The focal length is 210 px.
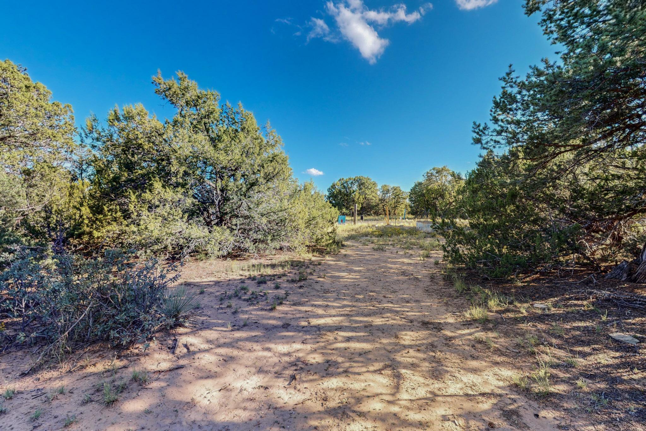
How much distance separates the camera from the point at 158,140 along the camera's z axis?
8.22 meters

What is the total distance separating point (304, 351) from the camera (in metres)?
3.14

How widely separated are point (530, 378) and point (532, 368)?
0.81 feet

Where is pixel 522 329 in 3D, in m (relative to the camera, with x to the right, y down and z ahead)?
(3.22, 1.84, 3.44)

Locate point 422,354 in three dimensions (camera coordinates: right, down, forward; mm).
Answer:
(1406, 1966, 3008)

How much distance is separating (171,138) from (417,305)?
9.67 m

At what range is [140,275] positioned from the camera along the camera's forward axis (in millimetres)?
3426

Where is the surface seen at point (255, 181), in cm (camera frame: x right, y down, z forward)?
(-292, -145, 916)

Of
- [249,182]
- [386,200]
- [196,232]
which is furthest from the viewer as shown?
[386,200]

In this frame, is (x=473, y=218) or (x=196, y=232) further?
(x=196, y=232)

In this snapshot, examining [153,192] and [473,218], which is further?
[153,192]

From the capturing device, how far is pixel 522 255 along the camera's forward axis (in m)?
4.96

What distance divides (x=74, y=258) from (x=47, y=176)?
25.2 feet

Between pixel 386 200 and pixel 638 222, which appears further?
pixel 386 200

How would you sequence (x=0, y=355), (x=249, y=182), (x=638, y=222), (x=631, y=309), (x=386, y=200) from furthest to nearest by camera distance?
1. (x=386, y=200)
2. (x=249, y=182)
3. (x=638, y=222)
4. (x=631, y=309)
5. (x=0, y=355)

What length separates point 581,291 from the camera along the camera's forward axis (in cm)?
425

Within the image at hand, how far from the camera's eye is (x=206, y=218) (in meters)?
9.07

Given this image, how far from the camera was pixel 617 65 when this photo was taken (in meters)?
2.91

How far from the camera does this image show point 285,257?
31.4ft

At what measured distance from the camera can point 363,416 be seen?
82.0 inches

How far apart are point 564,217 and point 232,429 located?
7.20 m

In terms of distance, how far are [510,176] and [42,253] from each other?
36.7 feet

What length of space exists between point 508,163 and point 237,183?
8.76 m
